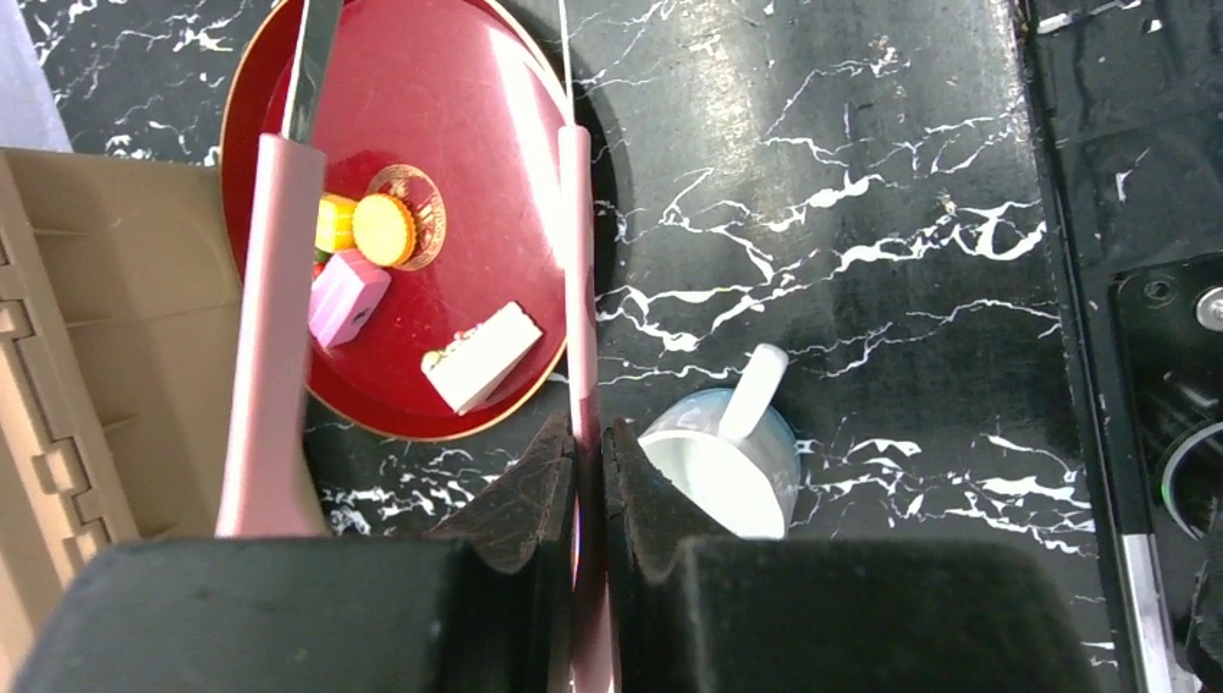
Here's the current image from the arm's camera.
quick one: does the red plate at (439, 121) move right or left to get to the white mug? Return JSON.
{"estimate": "right"}
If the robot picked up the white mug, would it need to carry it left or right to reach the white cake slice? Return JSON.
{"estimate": "left"}
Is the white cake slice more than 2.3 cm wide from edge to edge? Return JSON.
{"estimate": true}
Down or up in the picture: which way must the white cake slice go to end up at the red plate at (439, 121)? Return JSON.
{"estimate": "up"}
